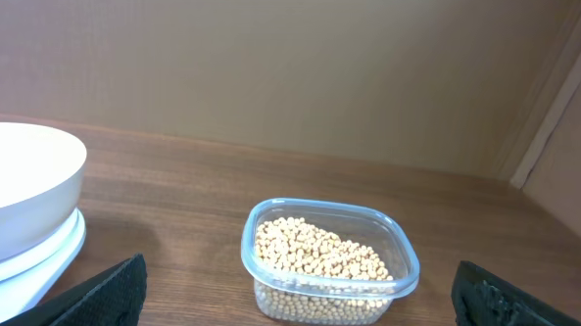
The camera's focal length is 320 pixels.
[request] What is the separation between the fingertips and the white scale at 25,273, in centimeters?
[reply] Looks like 28.6 centimeters.
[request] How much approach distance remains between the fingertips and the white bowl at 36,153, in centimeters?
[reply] 22.5 centimeters in the pointing direction.
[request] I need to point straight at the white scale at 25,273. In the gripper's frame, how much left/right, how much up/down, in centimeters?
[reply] It's 22.7 centimeters to the left and 12.3 centimeters down in the gripper's frame.
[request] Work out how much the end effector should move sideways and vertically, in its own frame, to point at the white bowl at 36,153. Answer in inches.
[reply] To center the white bowl at 36,153 on the tool axis, the gripper moves 10.8 inches to the left and 2.3 inches down.
